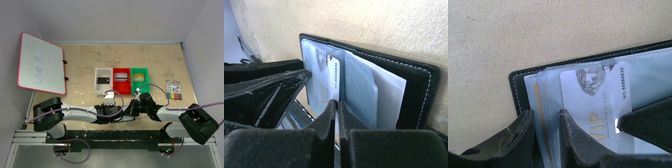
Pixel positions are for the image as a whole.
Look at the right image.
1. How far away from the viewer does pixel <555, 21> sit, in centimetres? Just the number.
15.3
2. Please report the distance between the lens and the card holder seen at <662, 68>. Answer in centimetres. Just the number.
16.7
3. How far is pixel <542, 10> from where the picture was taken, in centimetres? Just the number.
15.0
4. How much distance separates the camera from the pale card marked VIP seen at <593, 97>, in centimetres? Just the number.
15.6
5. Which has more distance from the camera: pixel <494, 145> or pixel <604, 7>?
pixel <604, 7>
